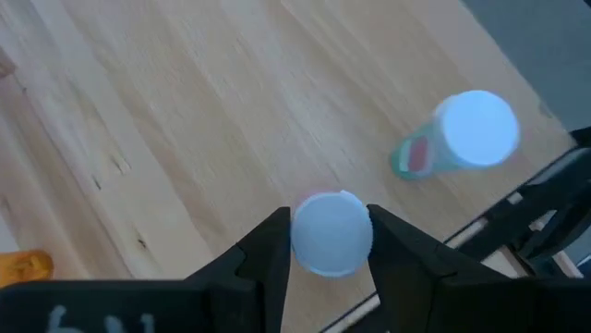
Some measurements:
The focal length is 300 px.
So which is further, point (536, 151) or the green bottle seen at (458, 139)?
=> Farther: point (536, 151)
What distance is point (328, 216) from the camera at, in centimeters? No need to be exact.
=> Estimated at 10 cm.
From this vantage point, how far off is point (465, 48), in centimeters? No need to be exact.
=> Somewhere near 17 cm.
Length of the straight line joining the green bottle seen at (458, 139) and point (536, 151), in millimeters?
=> Looks like 95 mm.
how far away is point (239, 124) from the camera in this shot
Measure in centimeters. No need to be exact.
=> About 16 cm from the camera.
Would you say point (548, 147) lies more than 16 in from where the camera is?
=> nope
